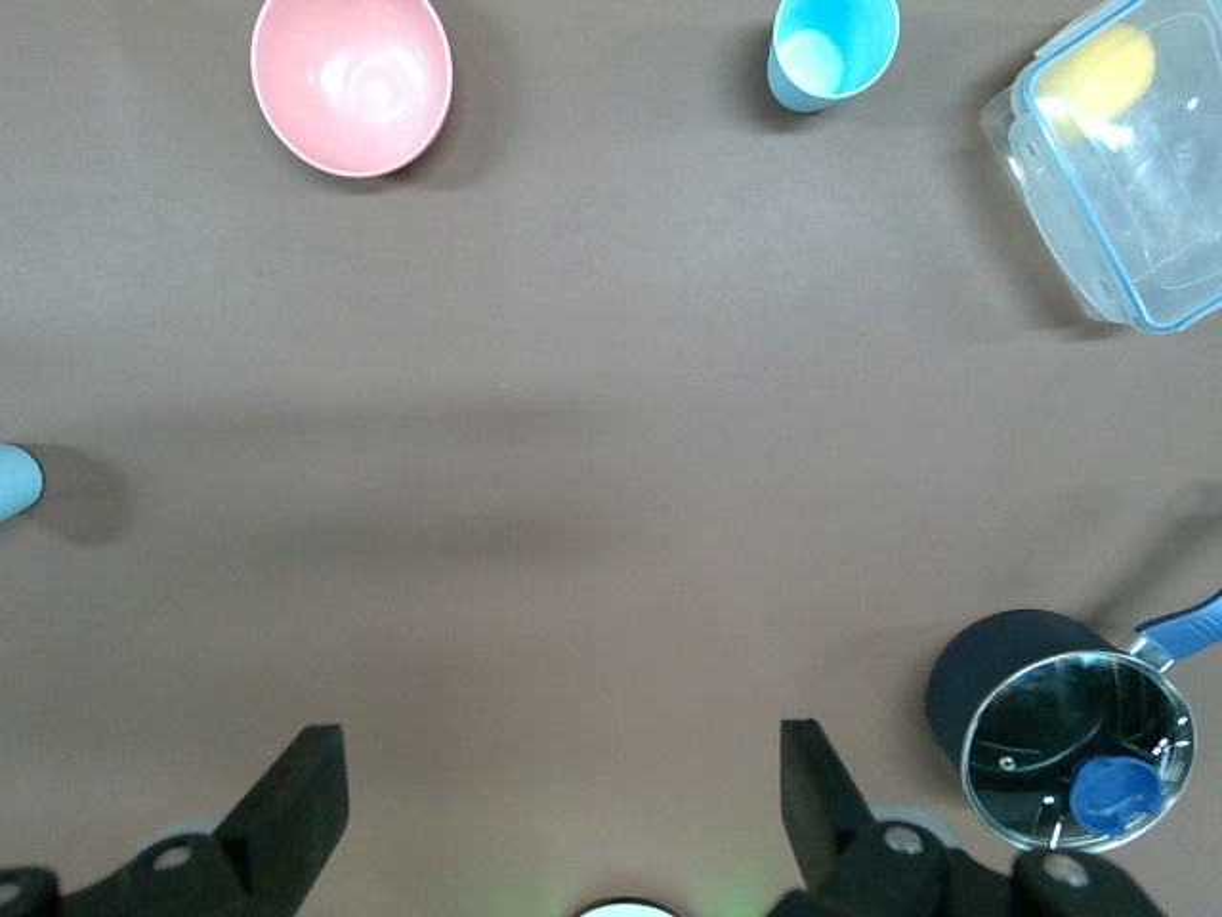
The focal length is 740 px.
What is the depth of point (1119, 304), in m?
0.491
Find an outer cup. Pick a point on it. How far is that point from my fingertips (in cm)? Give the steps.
Where the fingertips would meet: pixel (567, 730), depth ≈ 16.4 cm
Outer cup: pixel (20, 469), depth ≈ 58.2 cm
Ahead = object depth - fingertip depth = 58.2 - 16.4 = 41.8 cm
Right of the fingertips ≈ -46.3 cm
Down from the fingertips ≈ -5.4 cm
Total distance = √(ahead² + right² + down²) = √(41.8² + (-46.3)² + (-5.4)²) = 62.6 cm
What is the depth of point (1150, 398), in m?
0.570
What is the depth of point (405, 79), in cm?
52.5
